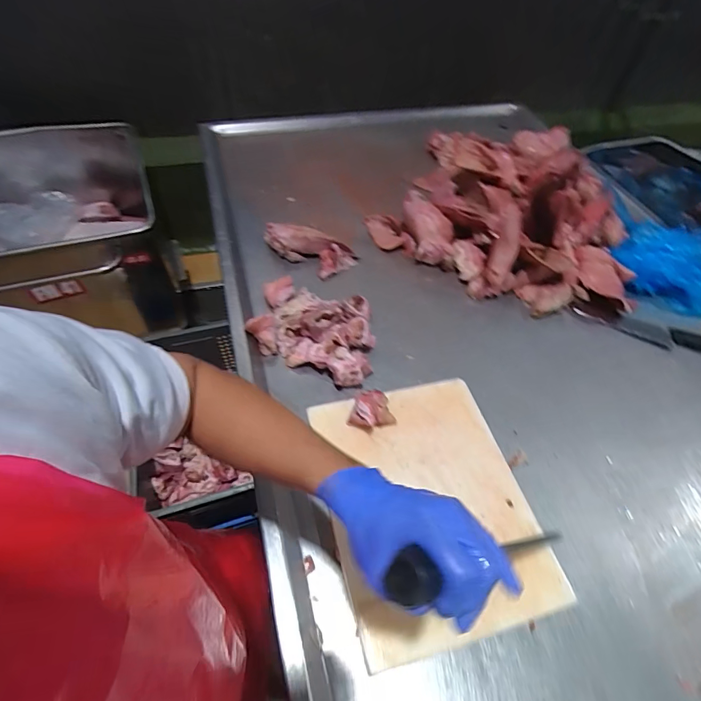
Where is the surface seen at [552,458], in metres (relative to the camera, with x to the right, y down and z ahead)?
(0.343, 0.184, 0.696)

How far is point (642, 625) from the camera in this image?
0.564 meters

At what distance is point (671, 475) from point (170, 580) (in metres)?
0.788

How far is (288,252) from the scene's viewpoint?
0.927 metres

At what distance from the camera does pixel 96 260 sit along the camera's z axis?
3.833 feet

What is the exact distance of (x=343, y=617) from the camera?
1.794ft

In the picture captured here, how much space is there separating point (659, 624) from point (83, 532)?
2.390ft

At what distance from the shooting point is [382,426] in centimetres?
68.4

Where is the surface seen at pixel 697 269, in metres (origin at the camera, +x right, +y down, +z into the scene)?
(0.759, -0.177, 0.895)

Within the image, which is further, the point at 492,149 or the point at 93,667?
the point at 492,149

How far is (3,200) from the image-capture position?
146.2 centimetres

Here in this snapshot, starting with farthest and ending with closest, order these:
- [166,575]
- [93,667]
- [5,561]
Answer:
[166,575] > [93,667] > [5,561]

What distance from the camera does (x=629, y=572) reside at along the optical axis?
0.605m

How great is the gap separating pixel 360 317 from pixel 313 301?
0.107 m

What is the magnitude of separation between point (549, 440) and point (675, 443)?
22.6 cm

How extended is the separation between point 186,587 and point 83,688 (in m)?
0.100

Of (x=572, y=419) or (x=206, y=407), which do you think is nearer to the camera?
(x=206, y=407)

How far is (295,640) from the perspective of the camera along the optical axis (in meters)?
0.508

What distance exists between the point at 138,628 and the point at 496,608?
0.469 metres

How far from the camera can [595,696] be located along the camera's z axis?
1.683ft

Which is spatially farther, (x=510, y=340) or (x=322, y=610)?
(x=510, y=340)

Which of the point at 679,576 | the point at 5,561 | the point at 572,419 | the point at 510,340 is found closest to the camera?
the point at 5,561

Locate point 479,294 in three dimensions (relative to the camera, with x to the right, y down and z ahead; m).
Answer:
(0.286, -0.125, 0.906)
